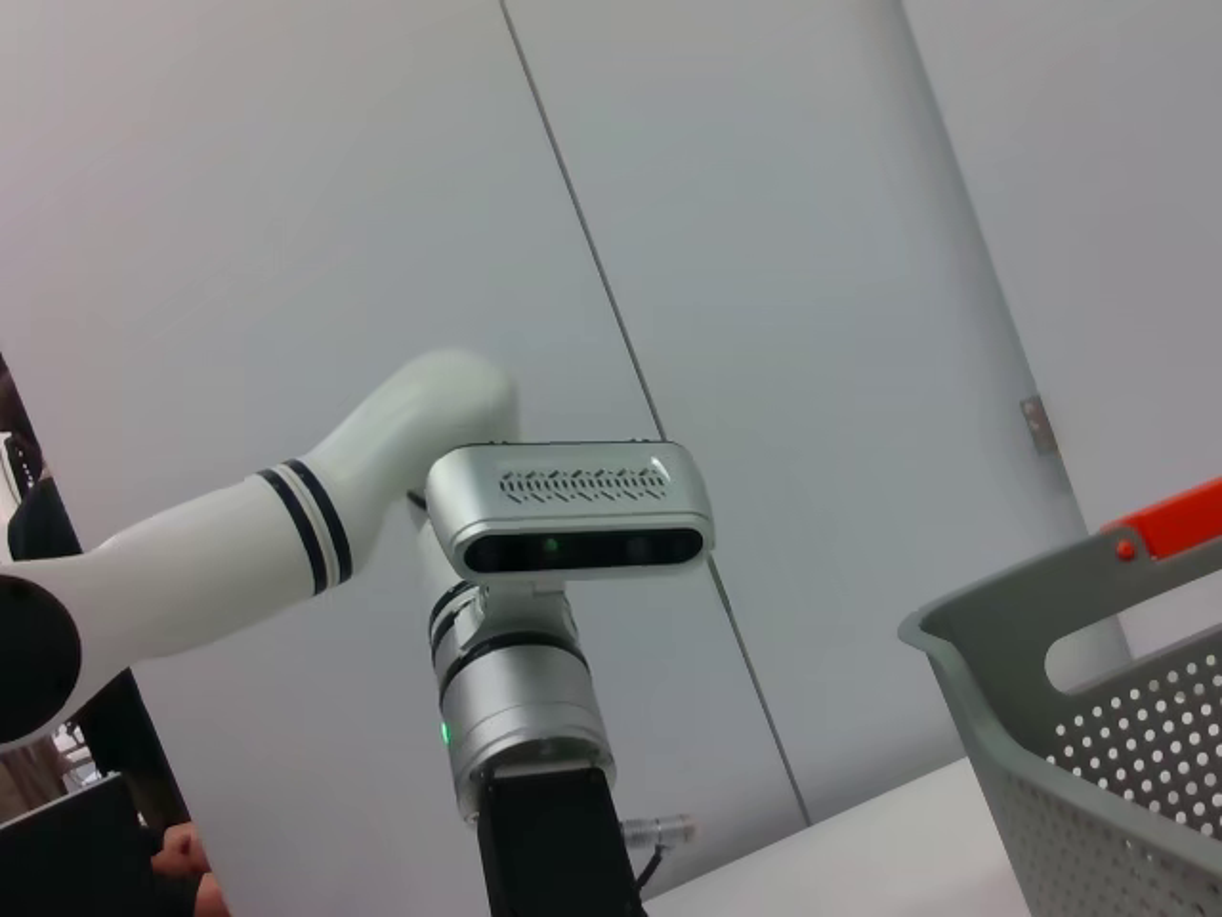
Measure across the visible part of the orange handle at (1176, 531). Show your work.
True span: about 2.4 cm
Edge pixels: (1163, 500), (1184, 549)
Span in pixels = sqrt((1184 - 1163)^2 + (549 - 500)^2) = 53 px
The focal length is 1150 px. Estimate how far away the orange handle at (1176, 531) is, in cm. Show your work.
Distance = focal length * true span / span in pixels = 1150 * 2.4 / 53 = 52.1 cm
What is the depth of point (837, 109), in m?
0.813
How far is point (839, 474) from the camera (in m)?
0.842
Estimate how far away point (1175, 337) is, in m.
0.711
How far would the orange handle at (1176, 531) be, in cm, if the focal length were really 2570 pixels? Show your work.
Distance = focal length * true span / span in pixels = 2570 * 2.4 / 53 = 116.4 cm
